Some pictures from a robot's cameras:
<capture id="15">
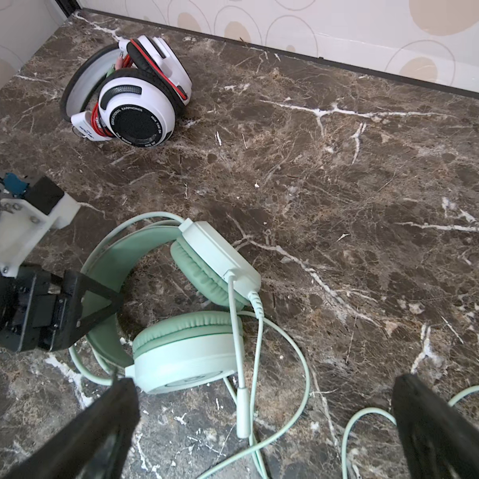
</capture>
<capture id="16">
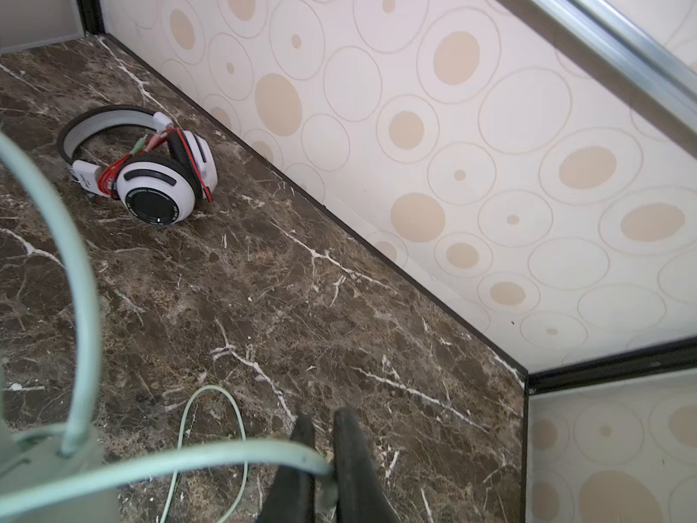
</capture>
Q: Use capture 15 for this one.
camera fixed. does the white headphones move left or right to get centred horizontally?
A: right
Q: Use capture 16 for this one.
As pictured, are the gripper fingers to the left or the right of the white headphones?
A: right
